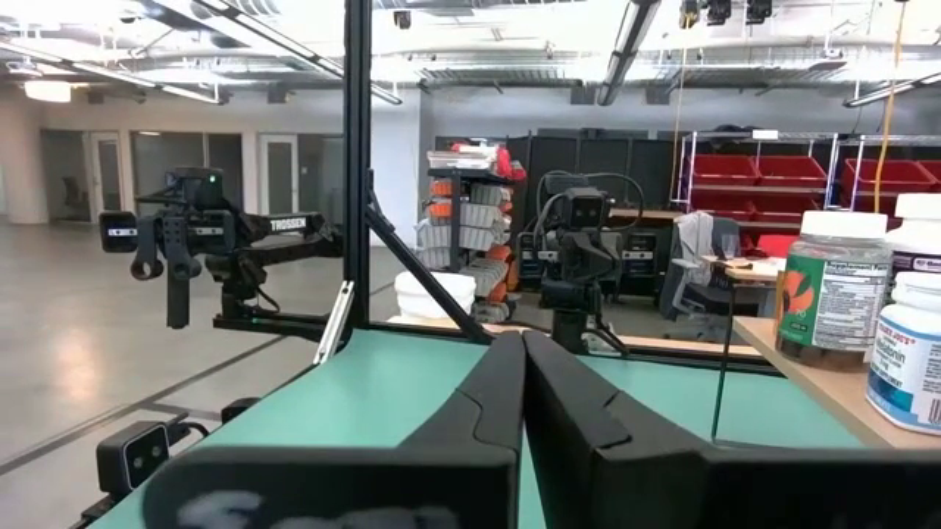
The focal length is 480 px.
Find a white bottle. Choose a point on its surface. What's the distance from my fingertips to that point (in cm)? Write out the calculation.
Where the fingertips would meet: pixel (518, 347), depth: about 10.9 cm
White bottle: pixel (903, 388), depth: about 25.8 cm
Forward = object depth - fingertip depth = 25.8 - 10.9 = 14.9 cm
Right of the fingertips: about 22.5 cm
Down from the fingertips: about 4.8 cm
Total distance = sqrt(forward^2 + right^2 + down^2) = sqrt(14.9^2 + 22.5^2 + 4.8^2) = 27.4 cm
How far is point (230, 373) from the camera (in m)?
2.65
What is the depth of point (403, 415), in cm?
55.3
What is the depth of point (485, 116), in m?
4.91
